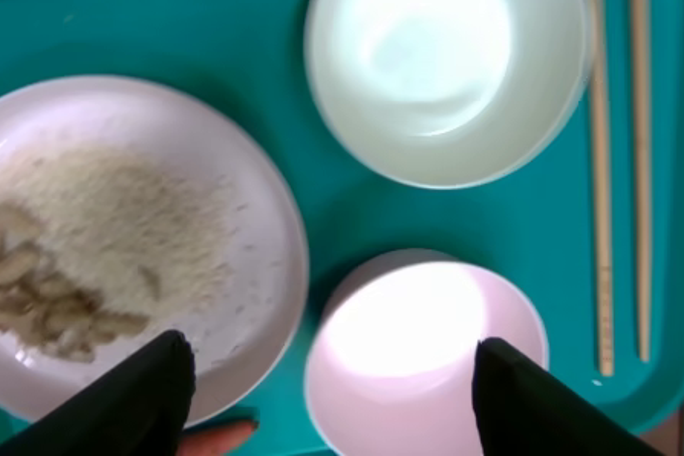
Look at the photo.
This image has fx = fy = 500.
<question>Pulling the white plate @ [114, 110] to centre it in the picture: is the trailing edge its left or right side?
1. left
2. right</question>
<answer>1. left</answer>
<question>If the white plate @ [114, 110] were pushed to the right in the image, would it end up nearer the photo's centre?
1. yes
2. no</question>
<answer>1. yes</answer>
